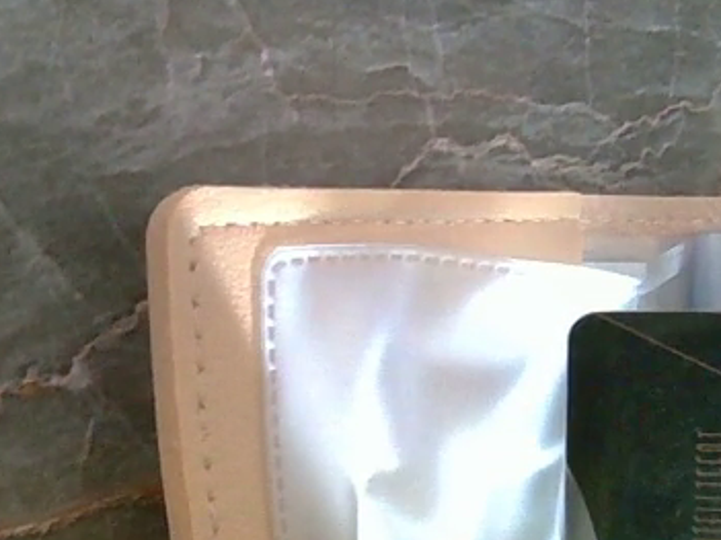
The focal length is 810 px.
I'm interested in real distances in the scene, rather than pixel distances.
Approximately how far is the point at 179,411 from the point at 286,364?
13 mm

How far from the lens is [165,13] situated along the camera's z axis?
84mm

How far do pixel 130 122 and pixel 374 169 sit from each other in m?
0.028

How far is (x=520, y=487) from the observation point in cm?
10.0

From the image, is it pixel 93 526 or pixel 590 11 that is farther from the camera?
pixel 590 11

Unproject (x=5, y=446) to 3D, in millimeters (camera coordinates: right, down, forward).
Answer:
(-36, 18, 78)

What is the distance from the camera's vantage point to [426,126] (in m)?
0.097

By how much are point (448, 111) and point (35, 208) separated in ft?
0.160

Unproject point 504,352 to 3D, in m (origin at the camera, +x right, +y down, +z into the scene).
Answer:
(0.017, 0.010, 0.098)

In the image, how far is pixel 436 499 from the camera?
0.094m

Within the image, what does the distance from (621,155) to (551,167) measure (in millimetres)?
11

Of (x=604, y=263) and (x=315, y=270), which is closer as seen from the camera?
(x=315, y=270)

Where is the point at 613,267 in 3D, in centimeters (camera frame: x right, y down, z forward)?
(3.2, 0.0, 10.8)

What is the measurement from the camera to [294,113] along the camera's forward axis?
9.0cm

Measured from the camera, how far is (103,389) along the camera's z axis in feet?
0.270

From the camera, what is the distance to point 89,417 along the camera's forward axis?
0.082 m

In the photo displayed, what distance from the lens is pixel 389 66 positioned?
95 millimetres

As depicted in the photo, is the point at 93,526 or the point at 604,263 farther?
the point at 604,263

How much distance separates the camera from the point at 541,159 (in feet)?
0.344

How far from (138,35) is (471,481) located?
0.204 ft

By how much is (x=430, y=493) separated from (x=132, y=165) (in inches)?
1.96
